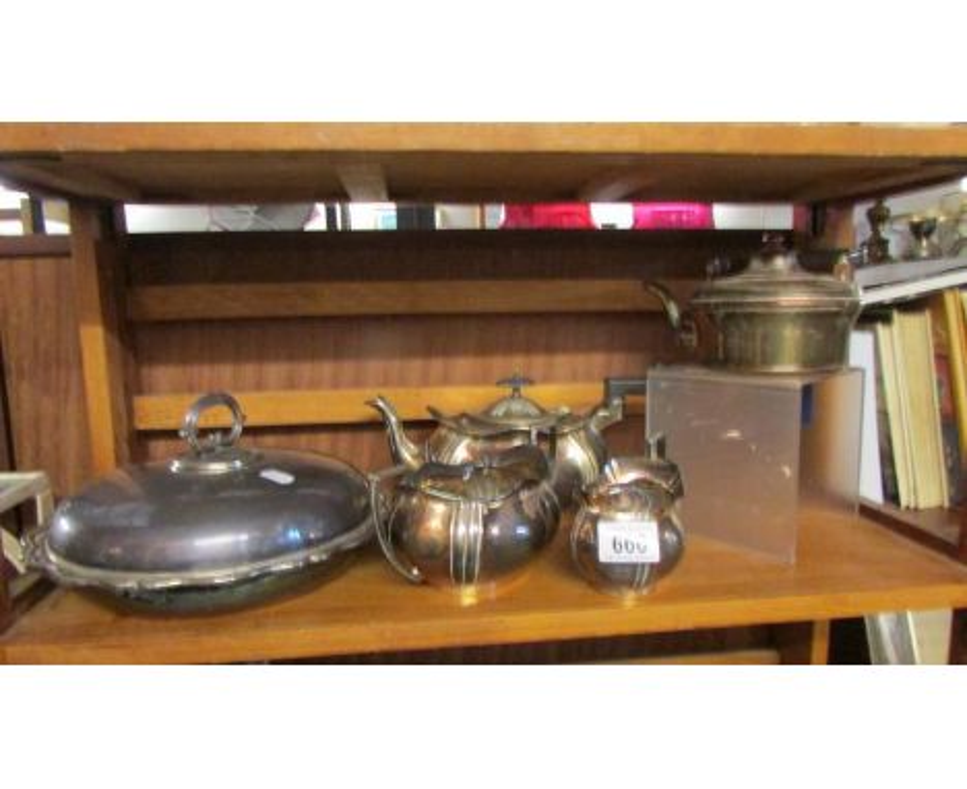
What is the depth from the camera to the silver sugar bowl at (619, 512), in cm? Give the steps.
Edge pixels: (651, 437), (651, 585)
Real span across the view: about 13.5 cm
Apparent span = 585 - 437 = 148 px
Focal length: about 630 px
Distance = focal length * real span / apparent span = 630 * 13.5 / 148 = 57.5 cm
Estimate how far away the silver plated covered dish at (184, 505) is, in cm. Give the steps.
Edge pixels: (22, 559), (369, 492)
Real span across the view: about 30.1 cm
Apparent span = sqrt((369 - 22)^2 + (559 - 492)^2) = 353 px
Distance = focal length * real span / apparent span = 630 * 30.1 / 353 = 53.7 cm
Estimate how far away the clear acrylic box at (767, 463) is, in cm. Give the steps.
Edge pixels: (645, 435), (862, 435)
Real span across the view: about 24.5 cm
Apparent span = 862 - 645 = 217 px
Distance = focal length * real span / apparent span = 630 * 24.5 / 217 = 71.1 cm
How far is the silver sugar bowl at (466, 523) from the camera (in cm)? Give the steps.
Edge pixels: (371, 511), (562, 511)
Real span across the view: about 17.1 cm
Apparent span = 562 - 371 = 191 px
Distance = focal length * real span / apparent span = 630 * 17.1 / 191 = 56.4 cm
